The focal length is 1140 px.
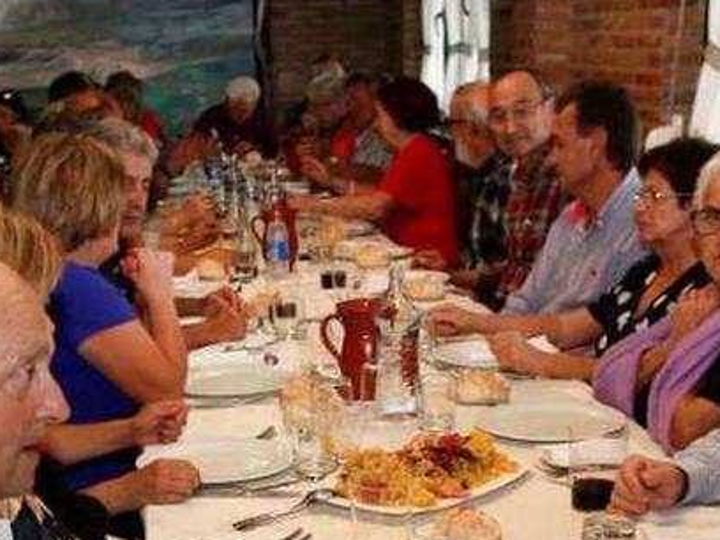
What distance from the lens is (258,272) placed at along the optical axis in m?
3.72

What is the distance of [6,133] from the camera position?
707 centimetres

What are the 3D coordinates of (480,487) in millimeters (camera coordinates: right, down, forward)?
(187, 339, 1815)

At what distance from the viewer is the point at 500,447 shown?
2059mm

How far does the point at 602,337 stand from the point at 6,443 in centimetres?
205

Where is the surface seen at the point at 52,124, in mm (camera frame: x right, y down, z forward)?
(-1172, -554, 4271)

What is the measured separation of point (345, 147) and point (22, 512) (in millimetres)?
5241

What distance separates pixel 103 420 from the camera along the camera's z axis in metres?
2.24

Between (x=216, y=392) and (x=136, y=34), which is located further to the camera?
(x=136, y=34)

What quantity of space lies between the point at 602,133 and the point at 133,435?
1.72 meters

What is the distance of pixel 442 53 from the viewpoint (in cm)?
825

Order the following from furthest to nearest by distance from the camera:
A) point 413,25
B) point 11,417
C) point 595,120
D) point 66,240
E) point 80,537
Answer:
point 413,25, point 595,120, point 66,240, point 80,537, point 11,417

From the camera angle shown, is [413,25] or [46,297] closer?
[46,297]

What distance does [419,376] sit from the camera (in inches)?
85.4

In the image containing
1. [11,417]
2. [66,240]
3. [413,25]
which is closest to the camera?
[11,417]

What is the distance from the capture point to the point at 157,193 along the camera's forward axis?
18.2ft

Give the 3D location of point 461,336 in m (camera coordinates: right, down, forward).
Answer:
(0.25, 0.16, 2.89)

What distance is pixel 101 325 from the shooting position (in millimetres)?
2155

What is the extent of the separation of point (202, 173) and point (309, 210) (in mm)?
1619

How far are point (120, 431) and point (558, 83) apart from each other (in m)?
3.82

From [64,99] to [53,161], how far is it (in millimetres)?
3662

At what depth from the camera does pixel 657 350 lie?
2463mm

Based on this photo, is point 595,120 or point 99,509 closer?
point 99,509
